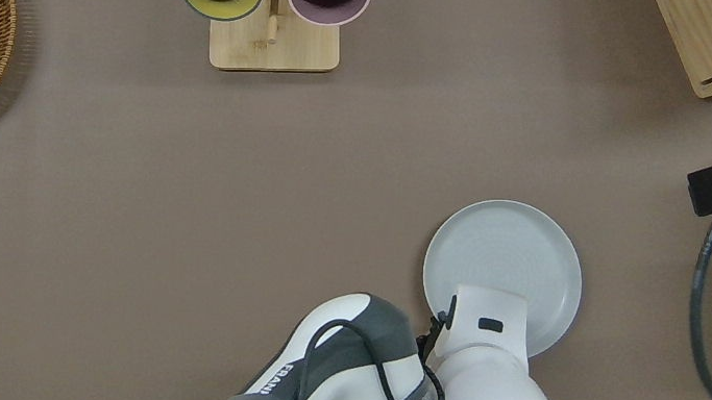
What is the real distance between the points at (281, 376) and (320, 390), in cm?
2.8
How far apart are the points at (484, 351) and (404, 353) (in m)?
0.101
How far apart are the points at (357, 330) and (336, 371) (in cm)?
3.5
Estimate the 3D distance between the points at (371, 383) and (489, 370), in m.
0.100
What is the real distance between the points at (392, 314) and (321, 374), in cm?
8.0
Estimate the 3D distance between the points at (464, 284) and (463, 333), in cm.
4.3
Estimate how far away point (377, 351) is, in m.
0.532
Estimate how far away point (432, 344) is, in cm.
70.6
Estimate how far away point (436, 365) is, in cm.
63.7
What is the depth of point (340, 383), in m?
0.517
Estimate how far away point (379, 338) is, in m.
0.533
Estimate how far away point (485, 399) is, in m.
0.523
